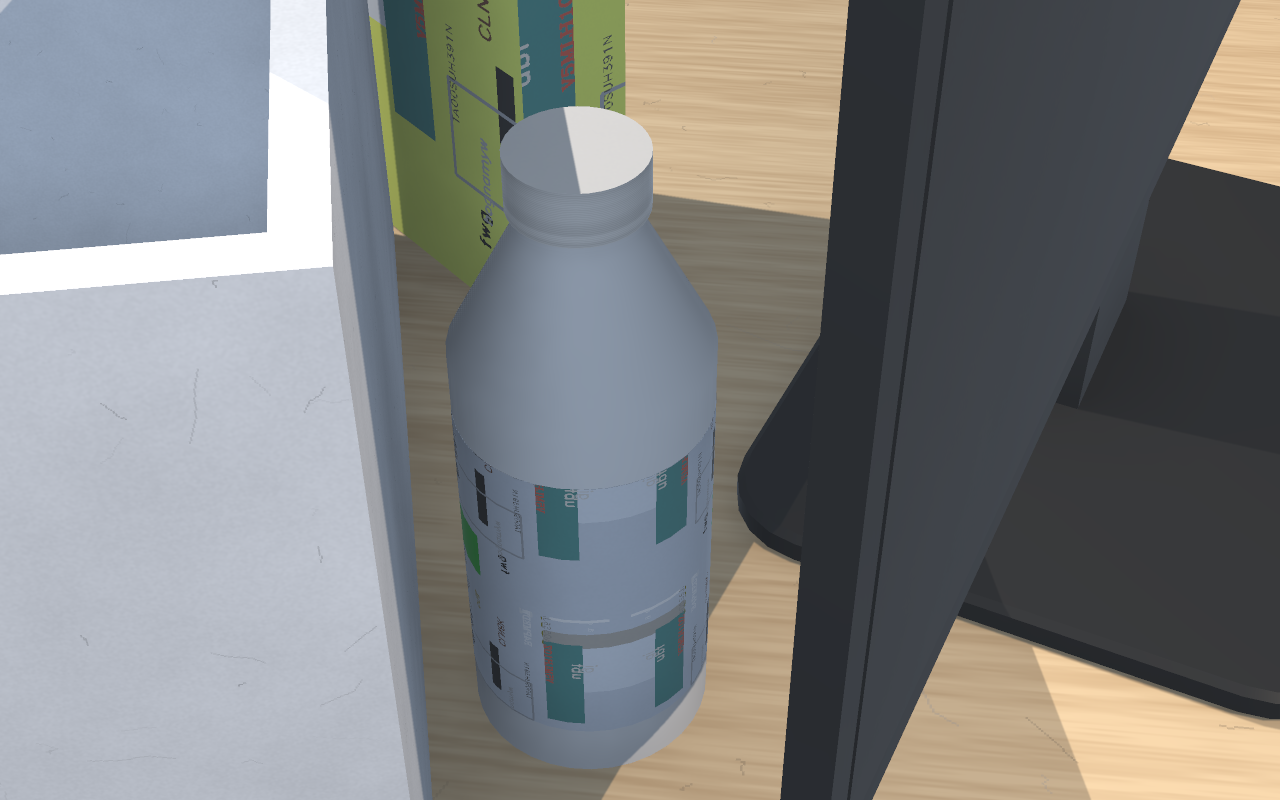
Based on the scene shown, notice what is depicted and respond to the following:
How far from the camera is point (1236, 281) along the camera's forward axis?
22.40 inches

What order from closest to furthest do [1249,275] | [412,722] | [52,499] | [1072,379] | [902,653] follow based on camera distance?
1. [52,499]
2. [902,653]
3. [412,722]
4. [1072,379]
5. [1249,275]

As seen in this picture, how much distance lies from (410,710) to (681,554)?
0.08 m

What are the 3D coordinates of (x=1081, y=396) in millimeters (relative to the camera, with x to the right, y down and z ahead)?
(127, -1, 525)

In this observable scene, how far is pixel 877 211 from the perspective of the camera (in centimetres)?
20.2

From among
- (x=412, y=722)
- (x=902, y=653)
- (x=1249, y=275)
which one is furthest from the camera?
(x=1249, y=275)

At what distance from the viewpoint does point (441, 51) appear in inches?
20.78

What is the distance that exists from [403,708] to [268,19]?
27.8cm

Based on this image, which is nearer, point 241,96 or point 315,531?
point 315,531

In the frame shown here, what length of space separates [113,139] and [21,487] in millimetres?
323

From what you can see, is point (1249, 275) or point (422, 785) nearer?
point (422, 785)

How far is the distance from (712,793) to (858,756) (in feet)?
0.54

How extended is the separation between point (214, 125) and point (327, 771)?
0.30 meters

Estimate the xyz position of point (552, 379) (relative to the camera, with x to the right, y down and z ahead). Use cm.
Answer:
(-1.8, -0.4, 36.7)

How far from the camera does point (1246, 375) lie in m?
0.54

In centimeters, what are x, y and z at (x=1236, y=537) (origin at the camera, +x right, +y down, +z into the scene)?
(15.9, 3.7, 48.8)

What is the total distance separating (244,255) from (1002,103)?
0.327ft

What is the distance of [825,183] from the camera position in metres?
0.62

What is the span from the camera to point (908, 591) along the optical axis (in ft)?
0.92

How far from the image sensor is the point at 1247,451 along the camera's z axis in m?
0.51

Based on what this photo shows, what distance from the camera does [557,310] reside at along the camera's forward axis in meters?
0.36

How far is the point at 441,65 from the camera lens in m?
0.53

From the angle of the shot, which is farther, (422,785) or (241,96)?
(241,96)
